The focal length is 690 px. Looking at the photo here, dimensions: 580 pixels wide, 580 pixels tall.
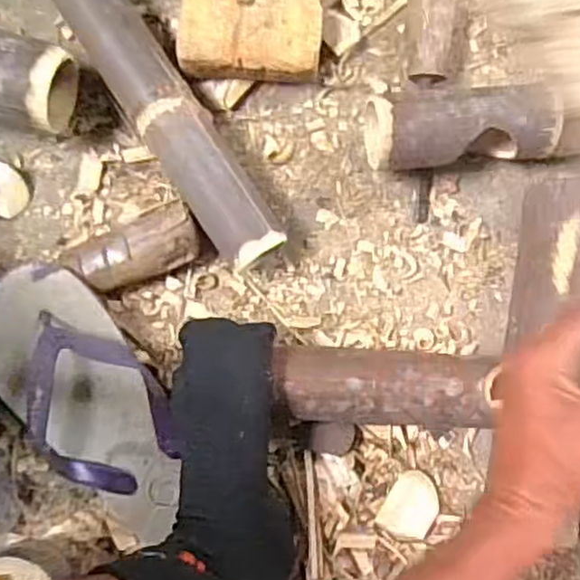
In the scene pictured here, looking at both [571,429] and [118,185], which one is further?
[118,185]

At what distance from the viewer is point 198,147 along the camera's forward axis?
555mm

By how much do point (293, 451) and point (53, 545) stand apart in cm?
20.9

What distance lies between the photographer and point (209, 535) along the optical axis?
491 millimetres

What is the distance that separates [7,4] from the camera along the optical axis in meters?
0.614

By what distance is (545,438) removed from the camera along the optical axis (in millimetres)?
361

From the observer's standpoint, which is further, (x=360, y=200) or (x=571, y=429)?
(x=360, y=200)

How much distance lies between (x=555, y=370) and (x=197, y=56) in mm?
379

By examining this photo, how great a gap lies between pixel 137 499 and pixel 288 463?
0.123m

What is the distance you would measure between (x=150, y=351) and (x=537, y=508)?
351 mm

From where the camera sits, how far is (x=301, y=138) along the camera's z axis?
0.607m

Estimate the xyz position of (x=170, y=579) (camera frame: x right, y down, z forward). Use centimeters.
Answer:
(-7.2, 18.0, 43.7)

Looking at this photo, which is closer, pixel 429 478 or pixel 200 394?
pixel 200 394

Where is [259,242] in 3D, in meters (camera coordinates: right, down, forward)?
(-0.022, -0.038, 0.553)

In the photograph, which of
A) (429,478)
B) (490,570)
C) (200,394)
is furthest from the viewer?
(429,478)

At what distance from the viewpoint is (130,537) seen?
0.578m

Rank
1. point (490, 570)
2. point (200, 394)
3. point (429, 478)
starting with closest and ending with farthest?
point (490, 570), point (200, 394), point (429, 478)

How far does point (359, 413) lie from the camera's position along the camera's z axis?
52.6 centimetres

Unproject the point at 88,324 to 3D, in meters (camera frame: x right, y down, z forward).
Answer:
(-0.154, 0.027, 0.558)

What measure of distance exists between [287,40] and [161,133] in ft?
0.419

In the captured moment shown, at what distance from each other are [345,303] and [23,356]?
0.844 ft

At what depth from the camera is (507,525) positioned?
35.3 centimetres

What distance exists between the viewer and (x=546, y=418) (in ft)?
1.186
